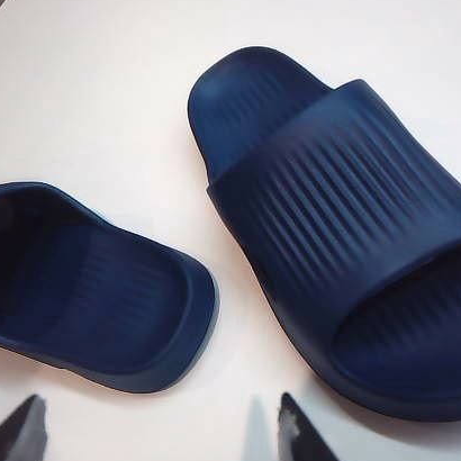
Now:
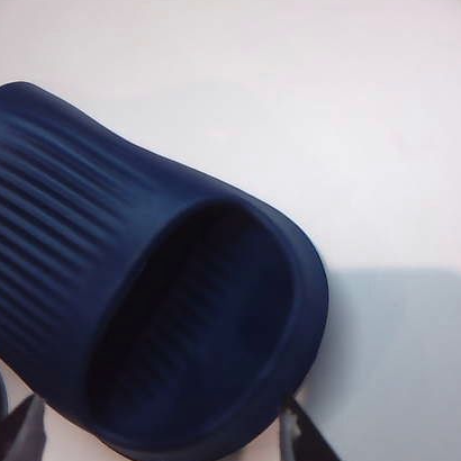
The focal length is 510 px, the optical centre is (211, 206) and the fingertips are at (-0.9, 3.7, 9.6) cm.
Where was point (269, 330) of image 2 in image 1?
out of view
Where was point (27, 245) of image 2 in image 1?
[332, 216]
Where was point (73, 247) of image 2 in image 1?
[369, 230]
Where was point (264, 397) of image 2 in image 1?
out of view
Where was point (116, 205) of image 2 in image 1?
[414, 211]
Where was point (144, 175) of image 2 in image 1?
[442, 197]
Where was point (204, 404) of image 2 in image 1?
[433, 377]
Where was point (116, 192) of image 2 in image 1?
[416, 202]
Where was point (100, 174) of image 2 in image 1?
[407, 185]
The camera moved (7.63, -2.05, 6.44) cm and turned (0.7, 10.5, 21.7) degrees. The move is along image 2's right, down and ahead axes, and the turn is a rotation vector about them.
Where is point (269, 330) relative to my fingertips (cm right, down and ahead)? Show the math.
In image 1: out of view, so can't triangulate
Depth ≈ 16.3 cm
Right of the camera = (x - centre x) · depth / focal length = (269 - 211) · 16.3 / 510 = 1.9 cm
Down from the camera = (y - centre y) · depth / focal length = (330 - 206) · 16.3 / 510 = 4.0 cm
Offset = (right, down, depth) - fingertips = (1.9, 4.0, 16.3) - (-0.9, 3.7, 9.6) = (2.8, 0.3, 6.7) cm
Would closing now pinch that exact spot? no
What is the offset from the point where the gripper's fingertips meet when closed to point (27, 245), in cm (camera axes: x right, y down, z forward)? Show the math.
In image 1: (332, 216)
Lens distortion: small
Corrected for the turn = (332, 216) rotated by (-0.7, -10.5, -21.7) degrees = (235, 195)
Shift in x = 235 - 27 = 208 px
Pixels from centre = 235 - 211 = 24 px
Depth = (focal length · move right - pixels from centre · move ahead) / shift = (510 · 7.63 - 24 · 6.44) / 208 = (3891.3 - 154.56) / 208 = 3736.74 / 208 = 18.0 cm
Right of the camera = (x - centre x) · depth / focal length = (27 - 211) · 18.0 / 510 = -6.5 cm
Down from the camera = (y - centre y) · depth / focal length = (245 - 206) · 18.0 / 510 = 1.4 cm
Offset = (right, down, depth) - fingertips = (-6.5, 1.4, 18.0) - (-0.9, 3.7, 9.6) = (-5.6, -2.3, 8.4) cm
Would closing now pinch that exact spot? no
